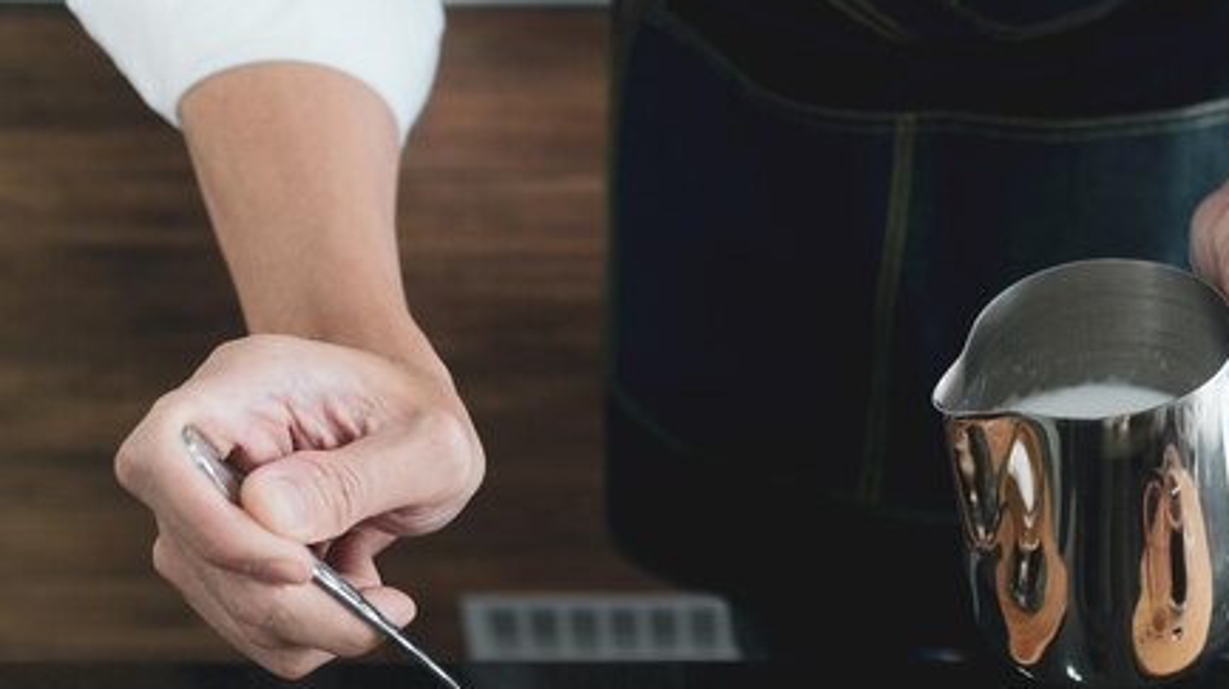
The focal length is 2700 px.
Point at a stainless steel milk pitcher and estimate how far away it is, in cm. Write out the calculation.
Position in the image: (1102, 472)
Endpoints: (1091, 262), (1114, 687)
Span in the image = sqrt((1114 - 1091)^2 + (687 - 262)^2) = 426 px
Real span ≈ 11.7 cm
Depth = focal length * real span / span in the image = 2700 * 11.7 / 426 = 74.2 cm
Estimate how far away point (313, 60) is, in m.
0.887
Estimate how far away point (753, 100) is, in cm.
97.9
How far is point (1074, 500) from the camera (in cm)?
71.7
